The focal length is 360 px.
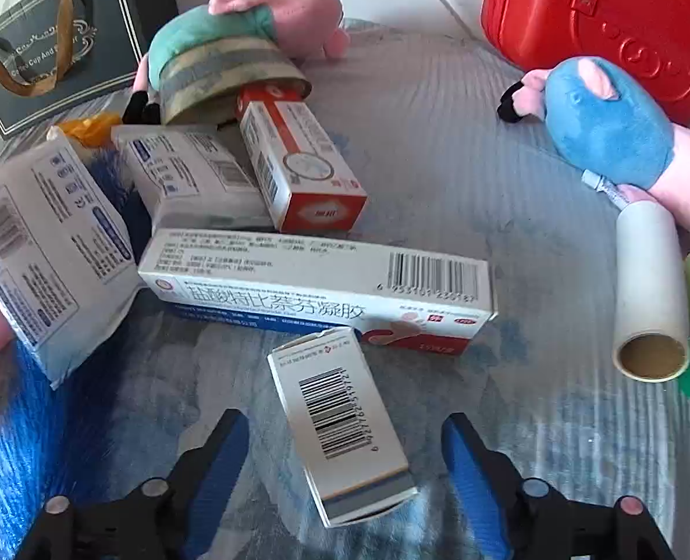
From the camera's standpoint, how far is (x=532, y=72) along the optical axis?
0.763 feet

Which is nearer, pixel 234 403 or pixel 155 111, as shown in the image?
pixel 234 403

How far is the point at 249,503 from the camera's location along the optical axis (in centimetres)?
11.0

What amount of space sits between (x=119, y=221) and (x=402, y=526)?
175 mm

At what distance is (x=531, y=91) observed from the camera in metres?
0.221

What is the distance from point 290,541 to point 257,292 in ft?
0.303

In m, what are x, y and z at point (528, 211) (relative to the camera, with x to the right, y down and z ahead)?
(0.111, -0.045, 0.196)

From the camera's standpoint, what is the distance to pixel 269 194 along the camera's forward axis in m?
0.168

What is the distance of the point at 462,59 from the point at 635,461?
397 mm

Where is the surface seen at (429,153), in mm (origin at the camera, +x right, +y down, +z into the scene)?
(55, -84, 221)

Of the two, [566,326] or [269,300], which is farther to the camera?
[566,326]

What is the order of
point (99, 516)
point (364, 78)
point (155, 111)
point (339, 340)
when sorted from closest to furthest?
1. point (99, 516)
2. point (339, 340)
3. point (155, 111)
4. point (364, 78)

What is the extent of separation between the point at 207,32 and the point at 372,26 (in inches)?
10.26

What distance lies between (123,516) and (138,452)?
7.6cm

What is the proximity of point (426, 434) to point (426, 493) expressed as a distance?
2.4 cm

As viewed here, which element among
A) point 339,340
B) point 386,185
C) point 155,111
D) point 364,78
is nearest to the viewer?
point 339,340

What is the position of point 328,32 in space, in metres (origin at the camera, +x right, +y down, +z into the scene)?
(-0.014, -0.222, 0.263)

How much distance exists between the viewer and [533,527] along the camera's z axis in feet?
0.180

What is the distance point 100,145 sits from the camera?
21.5 centimetres

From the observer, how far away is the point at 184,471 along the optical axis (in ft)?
0.242

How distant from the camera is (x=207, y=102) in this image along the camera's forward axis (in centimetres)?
21.0

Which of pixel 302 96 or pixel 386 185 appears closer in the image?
pixel 386 185

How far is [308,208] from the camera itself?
15.8cm
